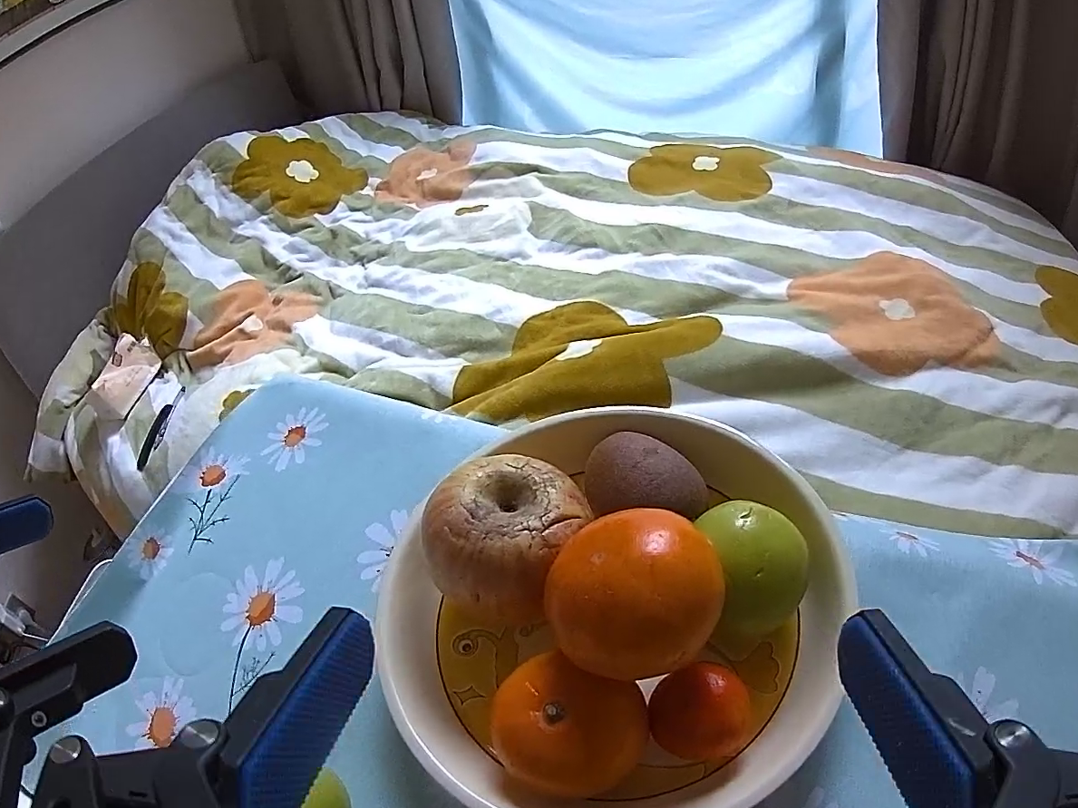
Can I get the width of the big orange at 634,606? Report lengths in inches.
around 2.3 in
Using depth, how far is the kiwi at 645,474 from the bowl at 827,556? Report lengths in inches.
around 3.4 in
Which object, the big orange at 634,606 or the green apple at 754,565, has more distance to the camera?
the green apple
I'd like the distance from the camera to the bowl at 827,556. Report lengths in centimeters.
around 21.6 cm
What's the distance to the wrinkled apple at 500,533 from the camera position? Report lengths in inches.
around 7.8 in
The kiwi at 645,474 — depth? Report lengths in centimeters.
around 24.1 cm
